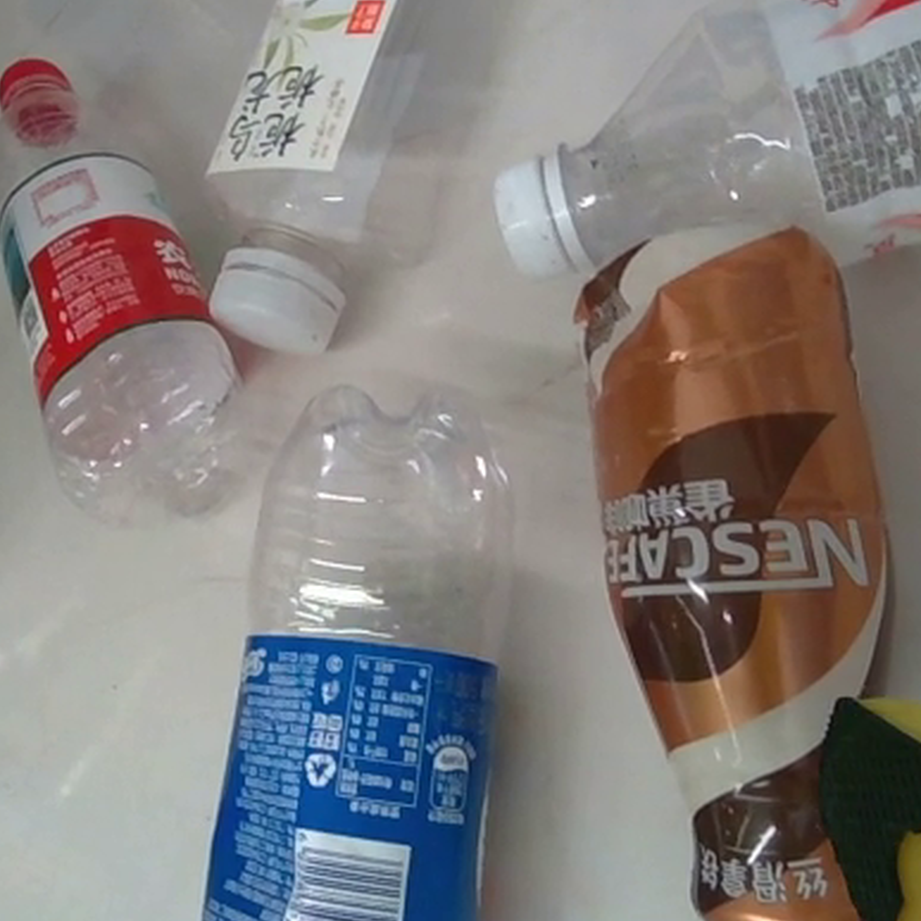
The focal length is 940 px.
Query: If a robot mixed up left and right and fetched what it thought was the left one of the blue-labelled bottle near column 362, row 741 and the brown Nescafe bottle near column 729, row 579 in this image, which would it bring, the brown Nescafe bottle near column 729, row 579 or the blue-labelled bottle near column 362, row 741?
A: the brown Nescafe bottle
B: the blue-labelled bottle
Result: A: the brown Nescafe bottle
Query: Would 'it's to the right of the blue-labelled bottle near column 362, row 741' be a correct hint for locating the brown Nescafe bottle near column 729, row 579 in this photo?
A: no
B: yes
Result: B: yes
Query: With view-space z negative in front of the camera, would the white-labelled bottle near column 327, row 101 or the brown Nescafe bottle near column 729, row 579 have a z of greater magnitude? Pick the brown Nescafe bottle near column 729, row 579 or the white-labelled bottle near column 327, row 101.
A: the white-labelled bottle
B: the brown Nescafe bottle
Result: A: the white-labelled bottle
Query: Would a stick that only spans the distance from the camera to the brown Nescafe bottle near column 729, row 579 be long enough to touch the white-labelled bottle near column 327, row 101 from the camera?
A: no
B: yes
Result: A: no
